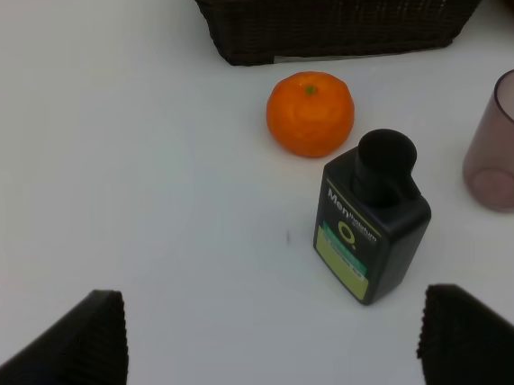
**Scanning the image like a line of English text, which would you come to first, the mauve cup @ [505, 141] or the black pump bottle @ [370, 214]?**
the black pump bottle

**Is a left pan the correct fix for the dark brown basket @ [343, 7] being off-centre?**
no

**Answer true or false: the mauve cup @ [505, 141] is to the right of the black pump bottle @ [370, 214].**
true

